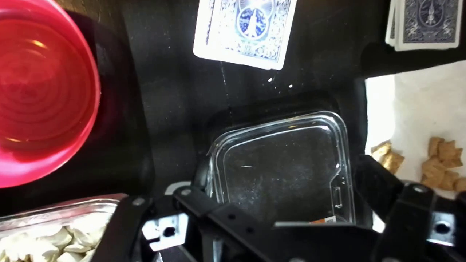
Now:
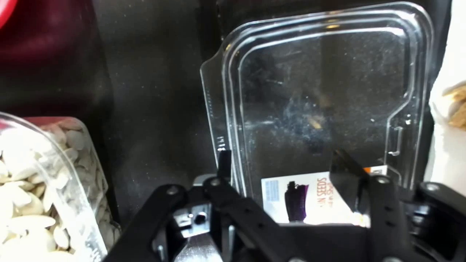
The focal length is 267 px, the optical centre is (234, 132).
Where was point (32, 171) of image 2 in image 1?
hidden
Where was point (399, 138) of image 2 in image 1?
[340, 195]
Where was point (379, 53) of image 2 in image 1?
[315, 141]
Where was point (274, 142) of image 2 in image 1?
[252, 209]
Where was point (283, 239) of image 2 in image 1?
on the gripper
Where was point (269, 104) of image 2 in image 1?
[246, 182]
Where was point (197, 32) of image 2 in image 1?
[193, 140]
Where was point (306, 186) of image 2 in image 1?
hidden
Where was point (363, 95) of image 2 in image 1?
[310, 169]
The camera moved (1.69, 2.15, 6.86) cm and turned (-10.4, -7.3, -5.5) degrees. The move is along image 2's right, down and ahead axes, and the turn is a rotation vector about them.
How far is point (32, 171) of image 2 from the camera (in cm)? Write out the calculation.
In image 1: hidden, so can't triangulate
Depth by eye ≈ 13.3 cm
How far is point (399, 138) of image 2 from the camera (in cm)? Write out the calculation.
In image 1: (340, 195)
Lens distortion: small
Without the rotation = (340, 195) rotated by (10.4, 7.3, 5.5) degrees = (373, 159)
Shift in x = 373 - 399 = -26 px
Pixels from centre = 373 - 234 = 139 px
Depth = (focal length * move right - pixels from centre * move ahead) / shift = (267 * 1.69 - 139 * 6.86) / (-26) = (451.23 - 953.54) / (-26) = -502.31 / (-26) = 19.3 cm
